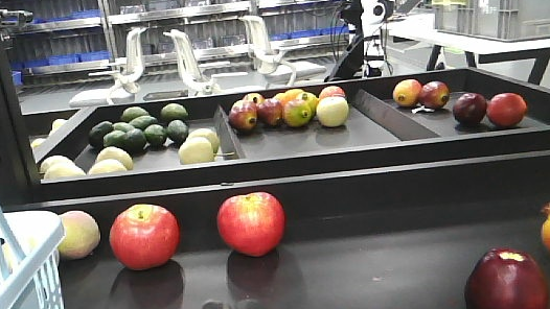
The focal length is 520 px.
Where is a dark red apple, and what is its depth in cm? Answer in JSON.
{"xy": [470, 109], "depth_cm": 120.7}
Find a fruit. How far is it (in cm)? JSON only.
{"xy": [507, 288], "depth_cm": 50.2}
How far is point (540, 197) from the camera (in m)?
0.836
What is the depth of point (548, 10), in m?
1.940
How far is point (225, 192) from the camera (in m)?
0.832
